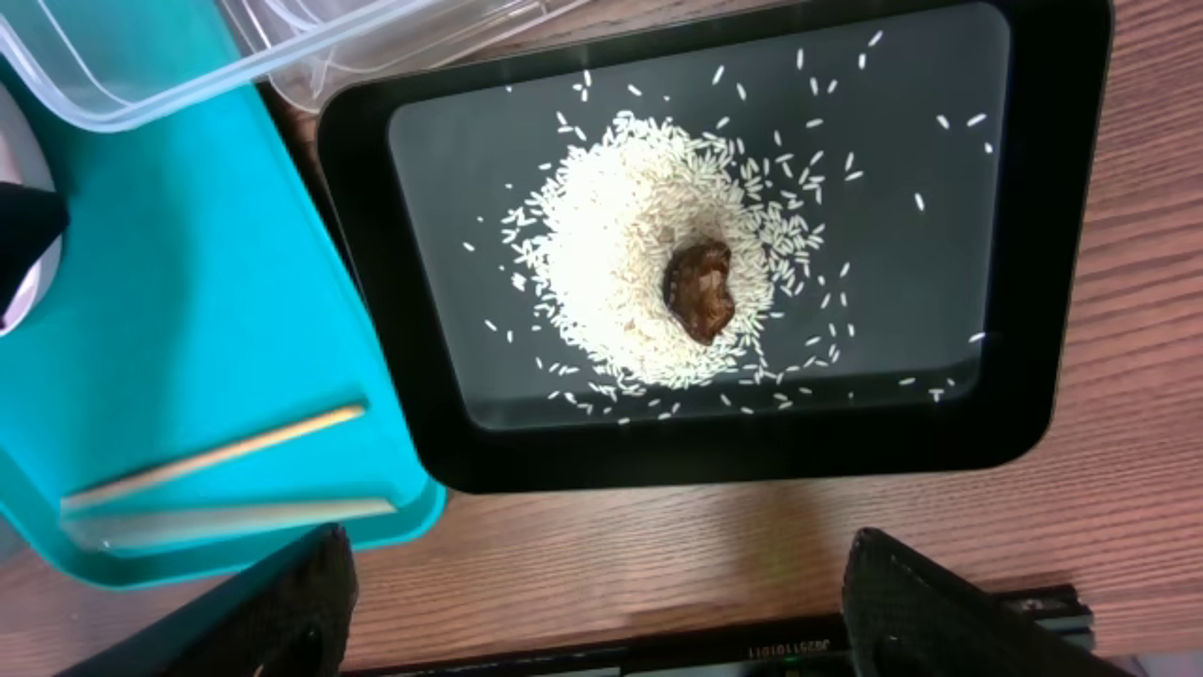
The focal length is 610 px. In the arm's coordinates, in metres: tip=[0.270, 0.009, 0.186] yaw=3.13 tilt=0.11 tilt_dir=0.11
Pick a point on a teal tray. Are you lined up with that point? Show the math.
Teal tray: at (194, 341)
Spot straight below the gripper: (647, 232)
Error right in the picture: about -0.243 m
Error up in the picture: about -0.071 m
Picture right, in the arm's axes = (cos(yaw), sin(yaw)) = (cos(3.13), sin(3.13)) = (-1.000, 0.012)
Picture up, in the arm's axes = (-sin(yaw), cos(yaw)) = (-0.012, -1.000)
Move = error right * picture right + error up * picture up = -0.243 * (-1.000, 0.012) + (-0.071) * (-0.012, -1.000) = (0.244, 0.068) m
Target = tip + move = (0.270, 0.009) + (0.244, 0.068) = (0.514, 0.077) m
Distance to move = sqrt(0.244^2 + 0.068^2) = 0.253 m
Lined up (within 0.02 m)? 0.253 >= 0.02, so no
